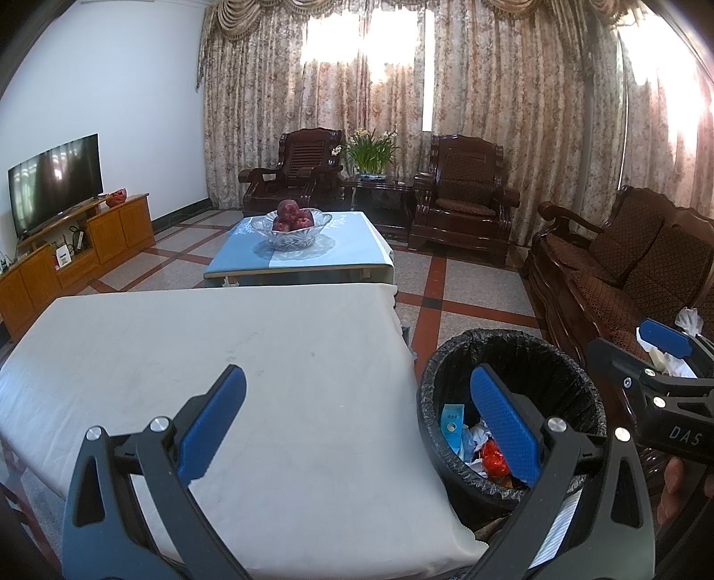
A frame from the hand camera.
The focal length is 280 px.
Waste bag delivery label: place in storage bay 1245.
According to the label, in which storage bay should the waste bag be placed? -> Storage bay 1245
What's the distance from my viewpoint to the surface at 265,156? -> 3.00m
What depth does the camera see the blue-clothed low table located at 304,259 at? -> 0.80m
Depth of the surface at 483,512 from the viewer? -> 0.23m
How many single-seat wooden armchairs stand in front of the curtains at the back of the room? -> Two armchairs
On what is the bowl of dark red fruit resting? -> The bowl is resting on the low table with the light blue and white covering.
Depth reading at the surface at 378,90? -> 2.26m
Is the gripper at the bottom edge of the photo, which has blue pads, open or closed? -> It is open
